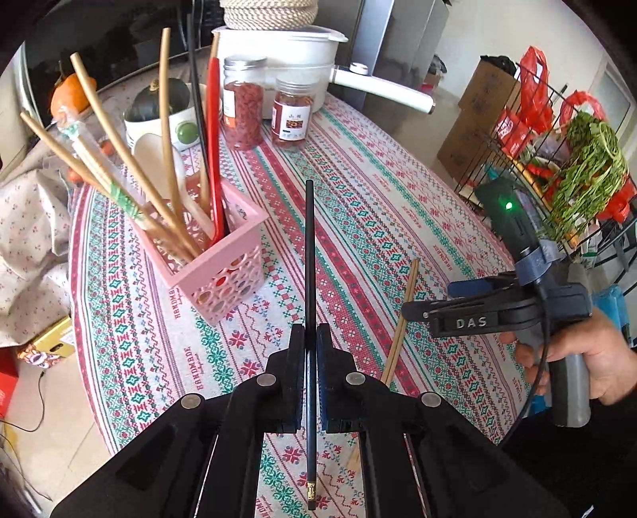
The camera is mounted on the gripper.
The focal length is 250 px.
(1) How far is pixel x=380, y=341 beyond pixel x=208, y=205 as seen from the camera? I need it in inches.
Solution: 2.1
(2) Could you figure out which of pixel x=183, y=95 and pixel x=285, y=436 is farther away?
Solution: pixel x=183, y=95
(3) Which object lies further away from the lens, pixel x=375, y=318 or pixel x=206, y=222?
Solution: pixel x=375, y=318
